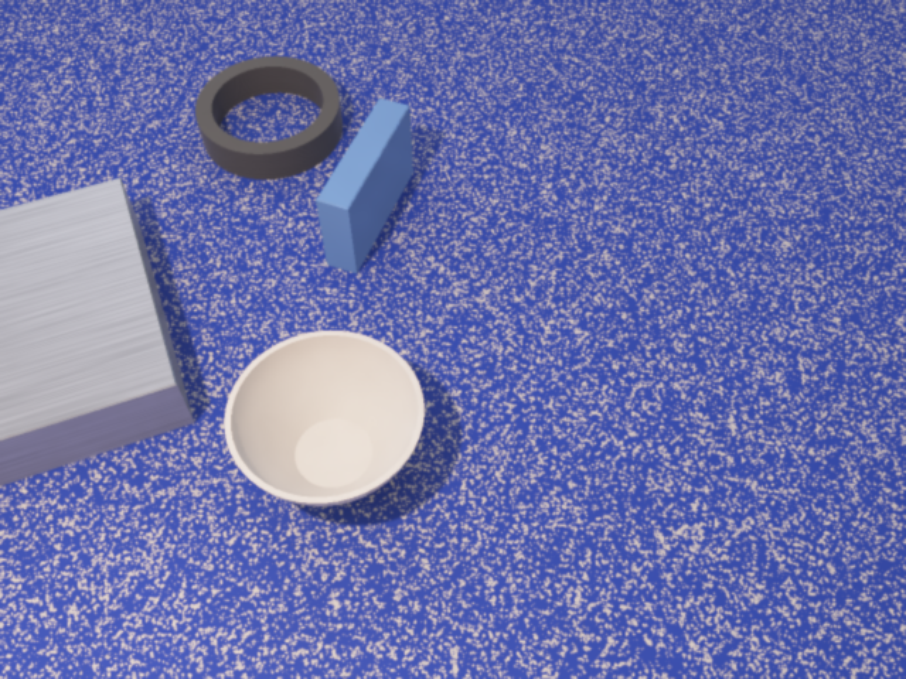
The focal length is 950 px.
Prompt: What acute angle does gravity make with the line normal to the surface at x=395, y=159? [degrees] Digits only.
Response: 90

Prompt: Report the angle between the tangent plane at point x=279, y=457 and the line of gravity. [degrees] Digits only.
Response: 39

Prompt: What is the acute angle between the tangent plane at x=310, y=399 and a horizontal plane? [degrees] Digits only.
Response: 52

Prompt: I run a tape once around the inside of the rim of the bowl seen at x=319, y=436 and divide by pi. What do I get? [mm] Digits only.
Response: 95

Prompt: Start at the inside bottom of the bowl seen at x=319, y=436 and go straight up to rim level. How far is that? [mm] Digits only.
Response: 44

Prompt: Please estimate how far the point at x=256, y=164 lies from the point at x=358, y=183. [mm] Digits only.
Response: 107

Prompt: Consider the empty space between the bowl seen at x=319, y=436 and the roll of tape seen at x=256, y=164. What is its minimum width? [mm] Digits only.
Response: 168

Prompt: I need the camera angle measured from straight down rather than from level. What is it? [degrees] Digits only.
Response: 35

